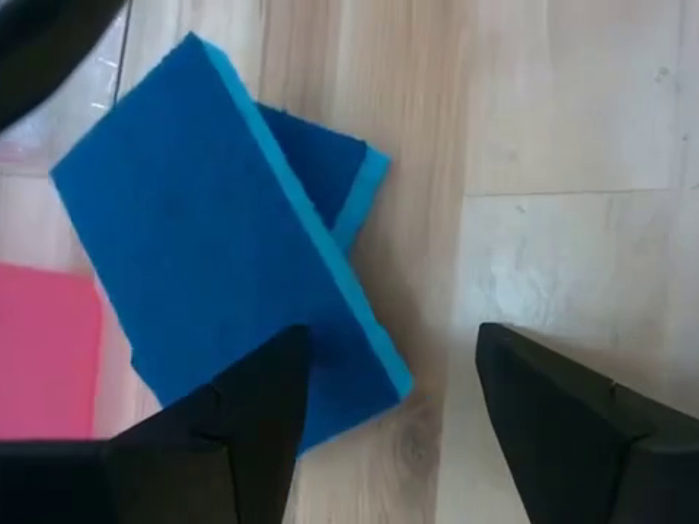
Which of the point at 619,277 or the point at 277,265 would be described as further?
the point at 277,265

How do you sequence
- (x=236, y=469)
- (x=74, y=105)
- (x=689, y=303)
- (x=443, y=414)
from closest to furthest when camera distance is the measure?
(x=236, y=469)
(x=689, y=303)
(x=443, y=414)
(x=74, y=105)

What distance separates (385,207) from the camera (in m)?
0.125

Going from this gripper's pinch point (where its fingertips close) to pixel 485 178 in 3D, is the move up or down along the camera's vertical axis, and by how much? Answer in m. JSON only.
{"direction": "up", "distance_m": 0.040}

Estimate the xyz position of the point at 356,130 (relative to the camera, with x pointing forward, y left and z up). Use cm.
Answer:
(13.3, -0.2, 3.7)

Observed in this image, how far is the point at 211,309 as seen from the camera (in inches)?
4.77

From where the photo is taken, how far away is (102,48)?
0.721ft

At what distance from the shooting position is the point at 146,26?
199 millimetres

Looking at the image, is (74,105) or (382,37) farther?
(74,105)

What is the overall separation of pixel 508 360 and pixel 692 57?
67 millimetres

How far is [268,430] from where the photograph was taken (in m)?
0.073

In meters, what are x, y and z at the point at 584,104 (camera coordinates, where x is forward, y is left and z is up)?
(0.099, -0.050, 0.033)

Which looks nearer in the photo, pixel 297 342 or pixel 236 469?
pixel 236 469

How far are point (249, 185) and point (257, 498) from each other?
0.238ft

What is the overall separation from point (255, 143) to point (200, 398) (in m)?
0.067

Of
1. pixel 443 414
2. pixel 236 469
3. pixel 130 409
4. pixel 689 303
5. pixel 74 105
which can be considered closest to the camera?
pixel 236 469

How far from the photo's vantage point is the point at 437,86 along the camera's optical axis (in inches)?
4.69

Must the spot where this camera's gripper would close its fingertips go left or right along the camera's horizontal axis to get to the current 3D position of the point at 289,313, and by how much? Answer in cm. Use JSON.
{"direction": "left", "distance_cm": 2.6}

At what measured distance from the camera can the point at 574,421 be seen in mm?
68

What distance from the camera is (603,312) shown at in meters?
0.094

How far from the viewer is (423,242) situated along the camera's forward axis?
0.118 metres

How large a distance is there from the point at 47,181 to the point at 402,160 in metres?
0.210

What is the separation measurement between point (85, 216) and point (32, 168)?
15.9cm

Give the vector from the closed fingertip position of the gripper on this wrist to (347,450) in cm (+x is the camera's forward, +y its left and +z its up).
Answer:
(1.7, 1.2, -3.1)

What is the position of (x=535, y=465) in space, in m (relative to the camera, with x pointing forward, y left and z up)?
(0.080, -0.032, -0.035)

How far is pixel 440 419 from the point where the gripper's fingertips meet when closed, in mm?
21

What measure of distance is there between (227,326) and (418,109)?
0.074 m
